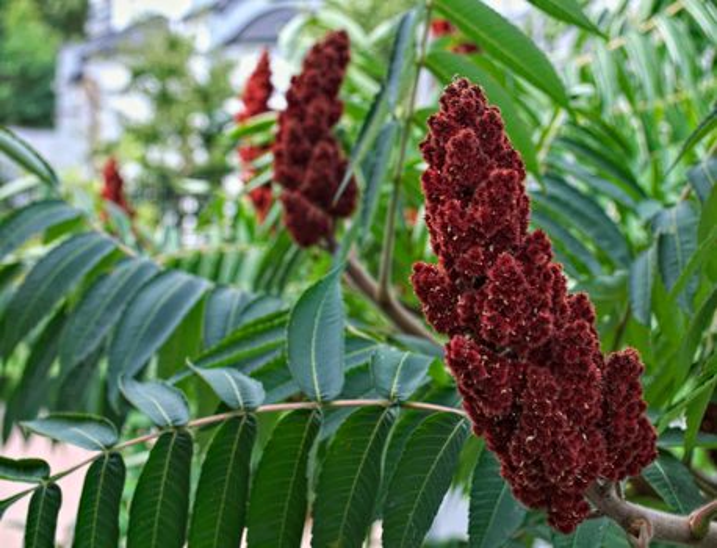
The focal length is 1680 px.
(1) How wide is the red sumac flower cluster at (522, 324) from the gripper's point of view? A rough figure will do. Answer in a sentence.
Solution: Edge to edge, the red sumac flower cluster at (522, 324) spans 52 millimetres.
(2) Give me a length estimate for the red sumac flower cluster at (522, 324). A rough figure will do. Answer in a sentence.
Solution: The estimated length of the red sumac flower cluster at (522, 324) is 152 millimetres.
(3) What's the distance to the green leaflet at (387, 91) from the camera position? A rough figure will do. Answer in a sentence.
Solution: The z-distance from the camera to the green leaflet at (387, 91) is 815 millimetres.
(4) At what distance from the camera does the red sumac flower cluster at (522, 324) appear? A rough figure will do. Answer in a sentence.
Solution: The depth of the red sumac flower cluster at (522, 324) is 580 millimetres.
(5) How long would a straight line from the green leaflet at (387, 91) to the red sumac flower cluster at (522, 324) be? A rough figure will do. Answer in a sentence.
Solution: Between the green leaflet at (387, 91) and the red sumac flower cluster at (522, 324), the distance is 261 millimetres.
